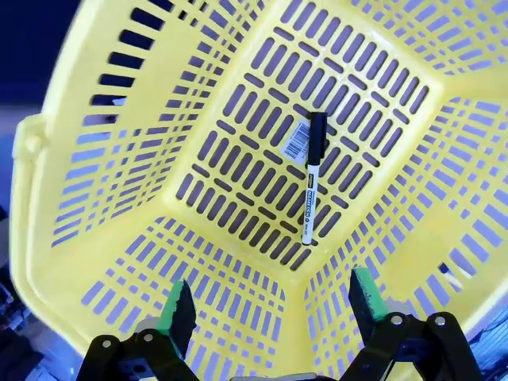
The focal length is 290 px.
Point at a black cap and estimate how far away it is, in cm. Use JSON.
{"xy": [318, 118], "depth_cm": 25.1}
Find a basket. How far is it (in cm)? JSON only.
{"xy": [157, 175], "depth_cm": 26.5}
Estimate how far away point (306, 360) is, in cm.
22.5
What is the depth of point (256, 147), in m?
0.282
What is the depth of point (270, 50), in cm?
24.9
